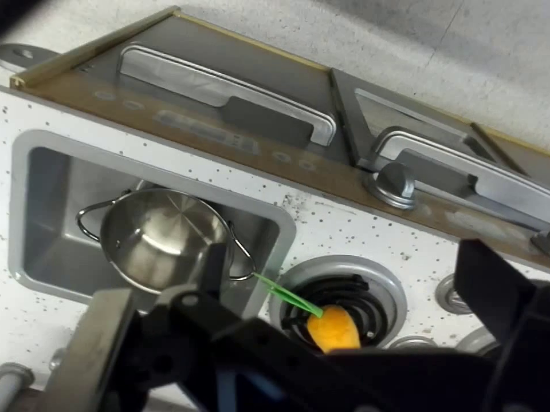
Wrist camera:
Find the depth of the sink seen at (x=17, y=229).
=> 39.4 cm
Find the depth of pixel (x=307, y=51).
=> 89.0 cm
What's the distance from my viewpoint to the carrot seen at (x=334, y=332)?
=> 38.3 cm
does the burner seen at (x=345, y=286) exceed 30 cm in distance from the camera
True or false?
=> True
